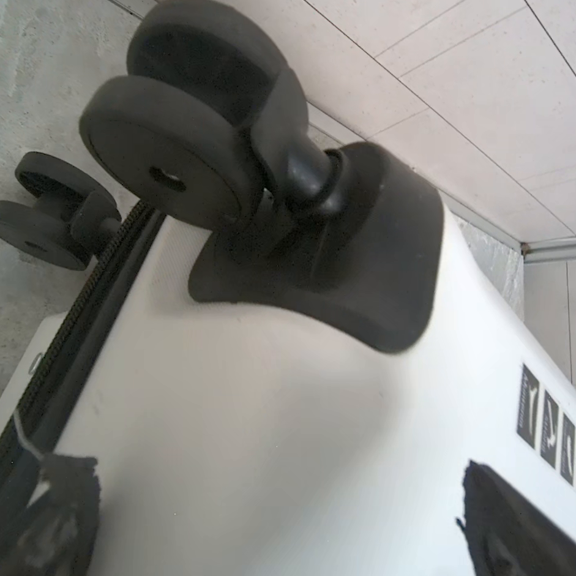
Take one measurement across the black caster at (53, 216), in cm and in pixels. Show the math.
Real size ≈ 5.4 cm
Endpoints: (30, 254), (82, 172)
Apparent size = sqrt((82 - 30)^2 + (254 - 172)^2) = 97 px
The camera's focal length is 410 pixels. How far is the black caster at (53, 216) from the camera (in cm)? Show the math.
Distance from the camera = focal length * real size / apparent size = 410 * 5.4 / 97 = 22.8 cm
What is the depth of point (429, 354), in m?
0.123
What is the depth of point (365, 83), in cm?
41.5
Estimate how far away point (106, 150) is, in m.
0.121
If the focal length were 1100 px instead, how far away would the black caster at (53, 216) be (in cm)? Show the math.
Distance from the camera = focal length * real size / apparent size = 1100 * 5.4 / 97 = 61.2 cm
